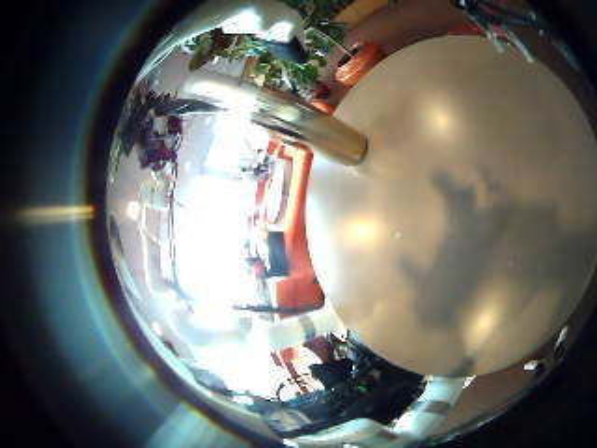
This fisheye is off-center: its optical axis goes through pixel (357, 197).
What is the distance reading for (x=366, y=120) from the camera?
37.5cm

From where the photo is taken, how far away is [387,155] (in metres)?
0.308

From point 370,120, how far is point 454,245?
36.1cm

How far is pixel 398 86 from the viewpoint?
0.308 metres

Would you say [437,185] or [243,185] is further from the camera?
[243,185]

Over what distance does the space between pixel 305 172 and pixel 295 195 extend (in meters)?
0.175

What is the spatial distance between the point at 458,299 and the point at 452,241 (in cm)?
9.9

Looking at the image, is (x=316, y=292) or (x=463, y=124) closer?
(x=463, y=124)

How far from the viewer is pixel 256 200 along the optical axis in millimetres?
3123

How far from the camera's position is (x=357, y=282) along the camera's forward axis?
1.013 ft

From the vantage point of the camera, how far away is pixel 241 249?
3854mm

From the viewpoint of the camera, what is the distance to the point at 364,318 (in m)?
0.273

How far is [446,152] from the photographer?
21.6 cm

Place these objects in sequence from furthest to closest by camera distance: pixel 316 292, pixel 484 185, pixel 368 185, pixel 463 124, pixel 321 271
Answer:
pixel 316 292, pixel 321 271, pixel 368 185, pixel 463 124, pixel 484 185

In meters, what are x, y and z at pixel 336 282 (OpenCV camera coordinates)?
(-0.062, 0.244, 0.358)

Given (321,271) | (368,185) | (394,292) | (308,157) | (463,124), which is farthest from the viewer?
(308,157)

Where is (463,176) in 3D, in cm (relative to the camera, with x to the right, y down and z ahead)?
(17.0, -3.4, 19.2)

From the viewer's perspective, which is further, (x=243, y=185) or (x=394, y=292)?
(x=243, y=185)

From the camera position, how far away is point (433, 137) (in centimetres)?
23.5

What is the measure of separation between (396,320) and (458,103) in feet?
1.469

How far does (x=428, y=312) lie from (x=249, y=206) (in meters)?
5.903

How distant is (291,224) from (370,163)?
839 millimetres

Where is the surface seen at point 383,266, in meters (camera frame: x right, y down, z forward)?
(0.052, 0.143, 0.270)
